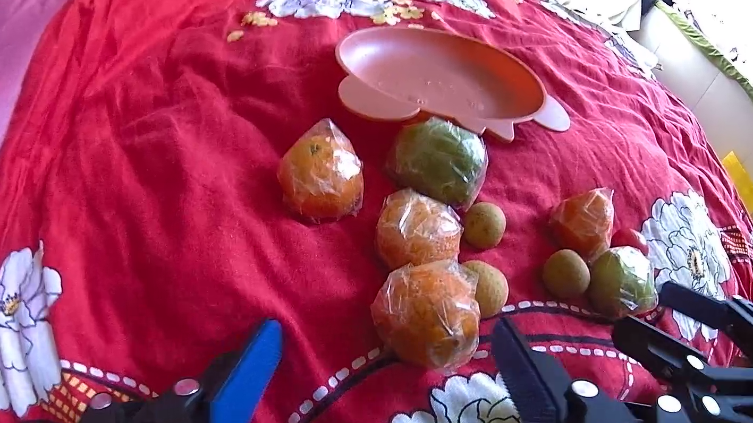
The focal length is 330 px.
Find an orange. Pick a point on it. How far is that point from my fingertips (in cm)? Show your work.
Where the fingertips would meet: at (383, 325), depth ≈ 13.1 cm
Orange: at (424, 309), depth ≈ 11.0 cm
Ahead = object depth − fingertip depth = 11.0 − 13.1 = -2.1 cm
Right of the fingertips ≈ 1.4 cm
Down from the fingertips ≈ -1.1 cm
Distance = √(ahead² + right² + down²) = √((-2.1)² + 1.4² + (-1.1)²) = 2.8 cm
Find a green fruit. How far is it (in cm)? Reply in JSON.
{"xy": [622, 287], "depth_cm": 13.9}
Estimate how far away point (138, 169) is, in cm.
14.7
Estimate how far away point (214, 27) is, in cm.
23.4
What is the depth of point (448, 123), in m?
0.163
